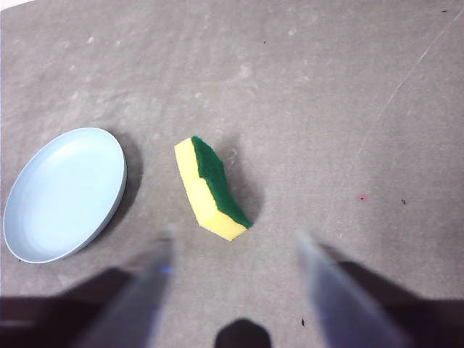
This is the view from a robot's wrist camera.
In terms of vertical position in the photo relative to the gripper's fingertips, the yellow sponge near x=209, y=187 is further up.
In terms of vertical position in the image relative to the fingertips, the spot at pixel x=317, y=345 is further down.
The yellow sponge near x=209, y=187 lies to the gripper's left.
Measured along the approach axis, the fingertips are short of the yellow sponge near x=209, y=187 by 18 cm.
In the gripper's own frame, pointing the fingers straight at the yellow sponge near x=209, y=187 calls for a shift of 3 cm left and 6 cm down.
